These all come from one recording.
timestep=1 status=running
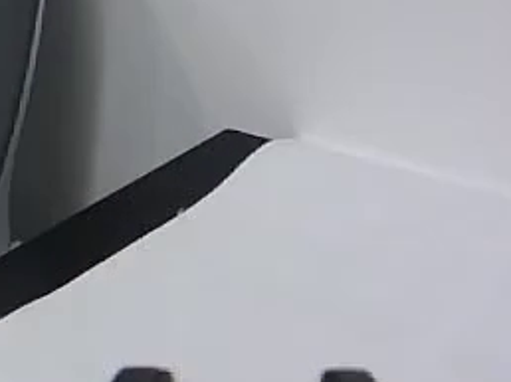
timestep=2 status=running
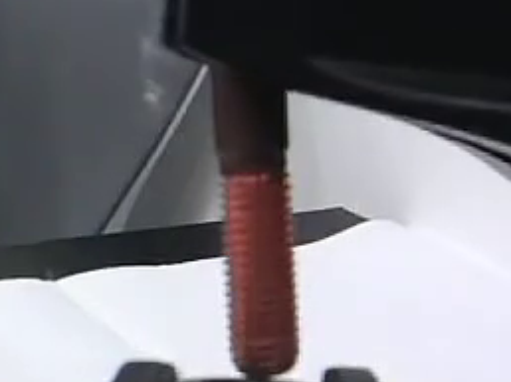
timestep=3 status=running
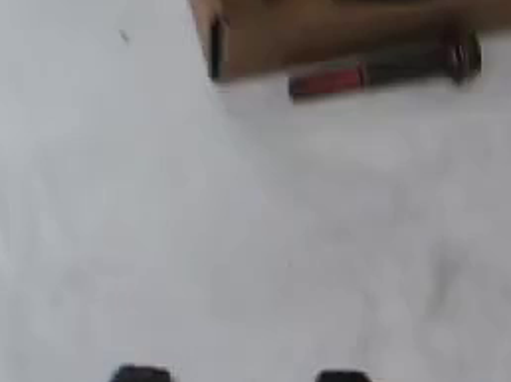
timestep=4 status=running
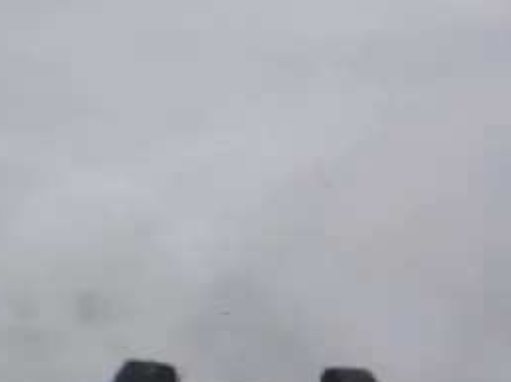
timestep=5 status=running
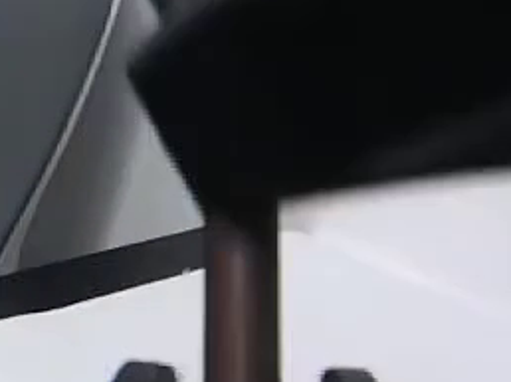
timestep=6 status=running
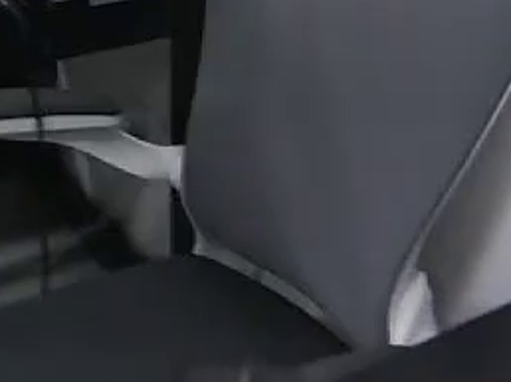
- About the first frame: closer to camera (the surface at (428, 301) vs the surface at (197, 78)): The surface at (428, 301)
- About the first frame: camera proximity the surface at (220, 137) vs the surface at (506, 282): The surface at (506, 282)
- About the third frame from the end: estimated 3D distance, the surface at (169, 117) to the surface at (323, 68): 11.5cm
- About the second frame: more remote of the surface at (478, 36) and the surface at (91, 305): The surface at (91, 305)
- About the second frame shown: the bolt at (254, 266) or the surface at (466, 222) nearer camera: The bolt at (254, 266)
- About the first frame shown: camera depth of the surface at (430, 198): 75.7cm
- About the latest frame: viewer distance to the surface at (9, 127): 117.8cm
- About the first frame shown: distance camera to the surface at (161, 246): 69.9cm
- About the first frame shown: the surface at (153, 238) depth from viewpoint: 71.1cm
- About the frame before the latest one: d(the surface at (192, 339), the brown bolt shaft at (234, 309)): 54.7cm
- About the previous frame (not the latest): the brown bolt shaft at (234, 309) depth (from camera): 11.0cm
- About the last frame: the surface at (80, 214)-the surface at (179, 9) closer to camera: The surface at (179, 9)
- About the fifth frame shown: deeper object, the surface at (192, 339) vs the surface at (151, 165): The surface at (151, 165)
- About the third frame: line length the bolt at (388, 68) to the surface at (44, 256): 15.0cm
